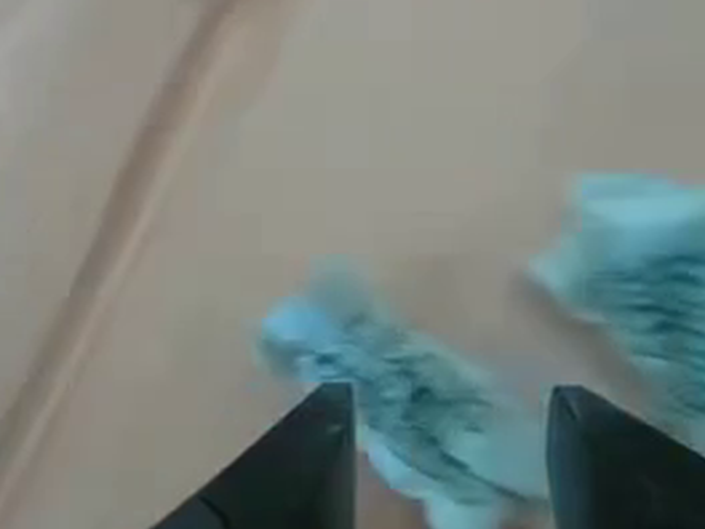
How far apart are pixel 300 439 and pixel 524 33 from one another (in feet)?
0.34

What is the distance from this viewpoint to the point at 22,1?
0.17 m

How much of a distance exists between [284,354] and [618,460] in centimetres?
7.3

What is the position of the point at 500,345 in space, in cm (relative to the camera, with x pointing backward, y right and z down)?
(-14.9, 2.6, 1.4)

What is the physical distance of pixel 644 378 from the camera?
13.7cm

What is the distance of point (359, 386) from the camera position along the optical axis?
0.459 feet

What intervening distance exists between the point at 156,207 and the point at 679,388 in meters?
0.10

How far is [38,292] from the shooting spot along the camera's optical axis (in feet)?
0.51

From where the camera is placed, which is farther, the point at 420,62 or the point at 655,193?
the point at 420,62

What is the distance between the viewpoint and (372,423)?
139 mm

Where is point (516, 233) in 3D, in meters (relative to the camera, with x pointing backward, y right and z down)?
(-0.154, 0.029, -0.005)

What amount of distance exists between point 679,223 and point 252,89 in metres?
0.08

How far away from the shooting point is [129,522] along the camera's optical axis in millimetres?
145

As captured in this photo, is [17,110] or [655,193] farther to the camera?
[17,110]

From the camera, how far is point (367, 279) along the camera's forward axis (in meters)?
0.15

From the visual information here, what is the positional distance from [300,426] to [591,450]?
0.03m

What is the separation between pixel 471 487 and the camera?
137 mm

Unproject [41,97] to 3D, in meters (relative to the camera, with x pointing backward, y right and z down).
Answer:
(-0.163, -0.058, -0.031)

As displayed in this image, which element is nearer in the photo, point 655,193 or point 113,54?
point 655,193

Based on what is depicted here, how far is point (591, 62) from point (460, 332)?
5.7cm

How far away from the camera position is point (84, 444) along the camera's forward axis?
5.84 inches
